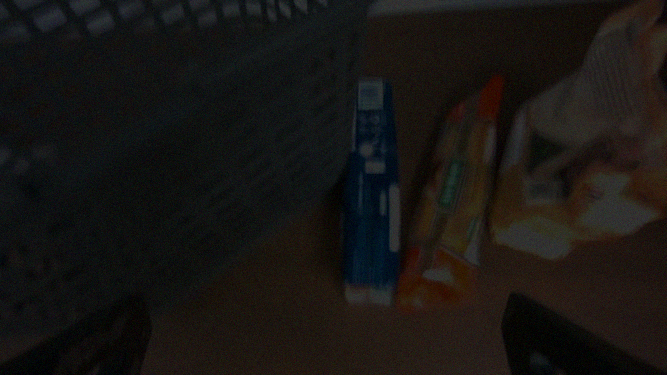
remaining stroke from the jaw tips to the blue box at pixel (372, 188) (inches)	10.5
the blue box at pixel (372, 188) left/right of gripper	right
